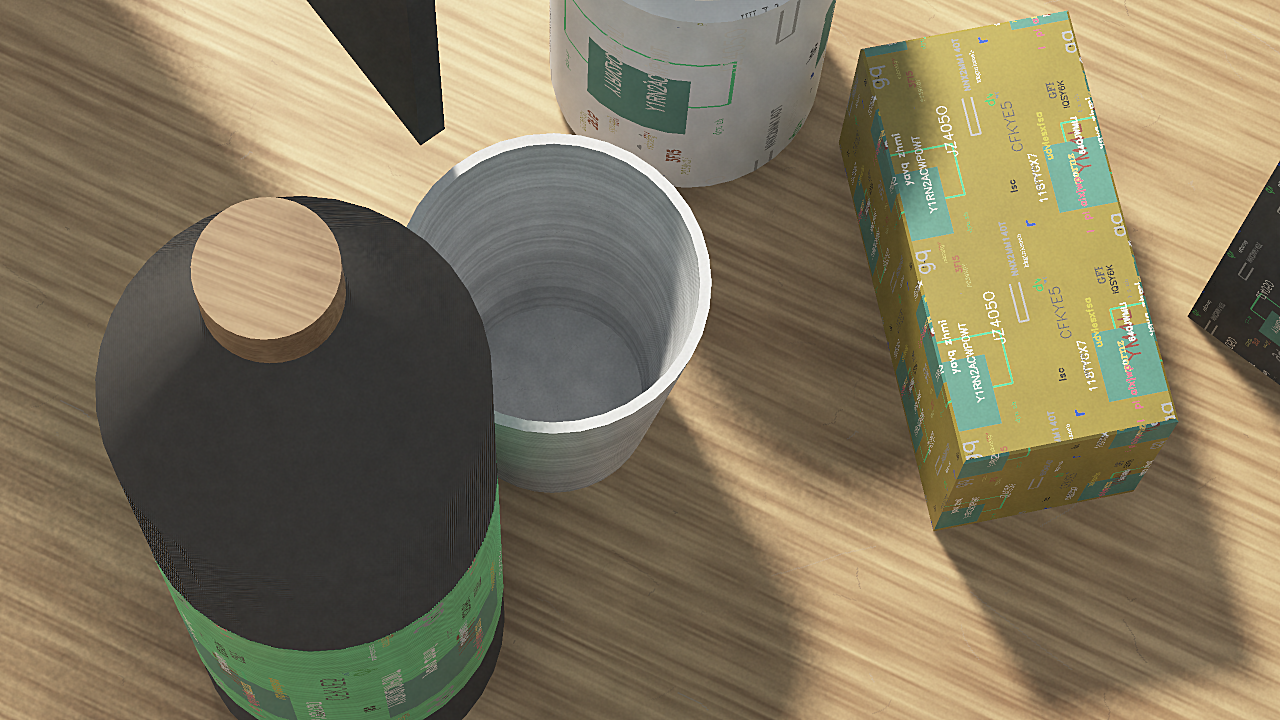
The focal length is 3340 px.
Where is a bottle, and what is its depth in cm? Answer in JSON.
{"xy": [313, 460], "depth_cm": 70.4}
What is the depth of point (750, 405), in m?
0.985
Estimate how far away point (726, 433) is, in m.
0.982
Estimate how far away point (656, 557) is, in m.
0.971
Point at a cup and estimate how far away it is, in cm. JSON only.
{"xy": [572, 296], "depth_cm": 98.0}
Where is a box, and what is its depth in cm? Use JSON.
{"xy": [1003, 271], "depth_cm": 92.0}
